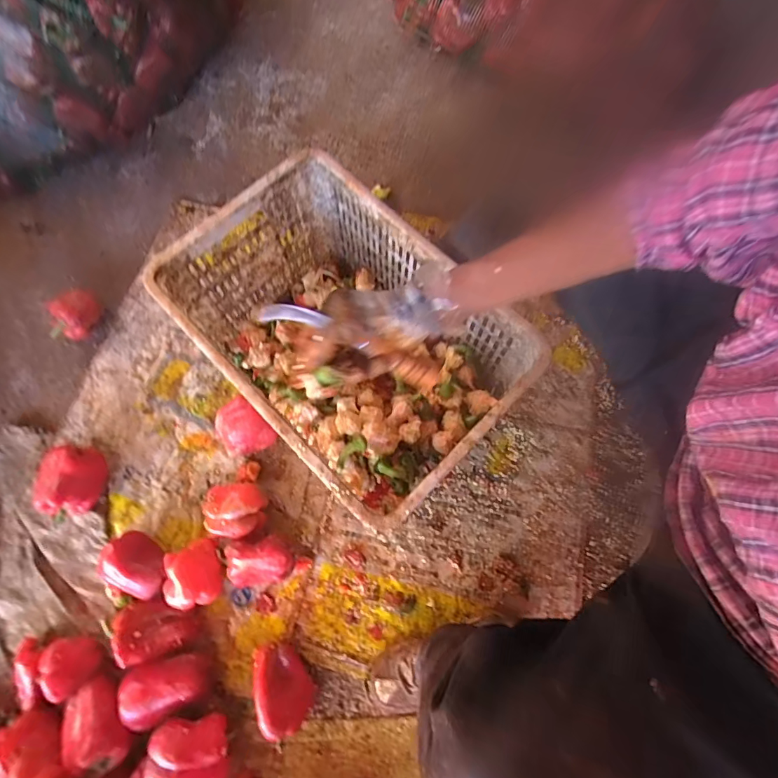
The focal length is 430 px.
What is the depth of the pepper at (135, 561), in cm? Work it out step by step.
Edge pixels: (134, 530), (134, 598)
Physical span ~ 11.6 cm
Span in the image = 598 - 530 = 68 px
Depth = focal length * physical span / span in the image = 430 * 11.6 / 68 = 73.4 cm
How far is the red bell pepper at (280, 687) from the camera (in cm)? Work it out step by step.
Edge pixels: (269, 644), (283, 741)
Physical span ~ 15.6 cm
Span in the image = sqrt((283 - 269)**2 + (741 - 644)**2) = 98 px
Depth = focal length * physical span / span in the image = 430 * 15.6 / 98 = 68.4 cm
